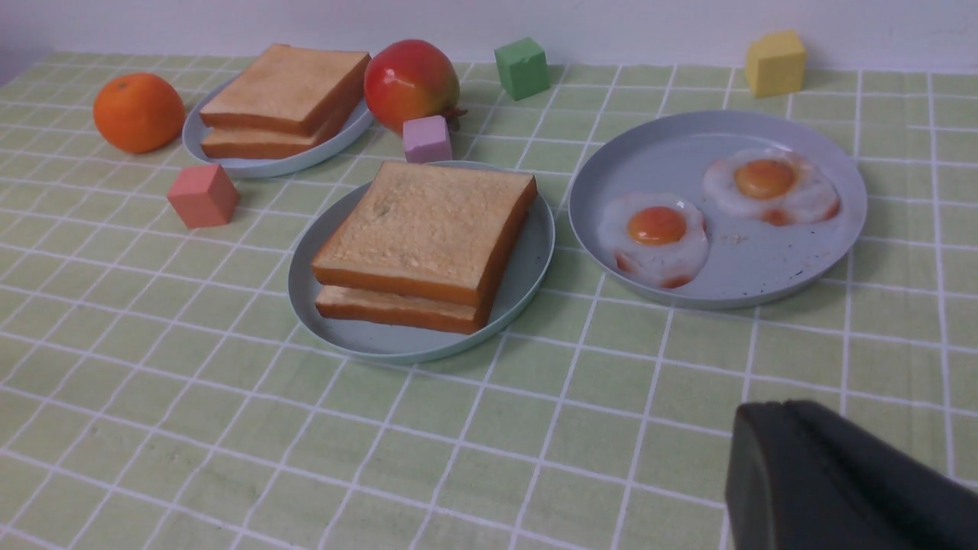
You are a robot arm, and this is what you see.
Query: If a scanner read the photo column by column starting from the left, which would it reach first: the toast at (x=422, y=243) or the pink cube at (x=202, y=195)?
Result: the pink cube
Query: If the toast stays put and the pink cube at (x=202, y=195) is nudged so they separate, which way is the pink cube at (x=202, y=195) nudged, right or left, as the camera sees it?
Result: left
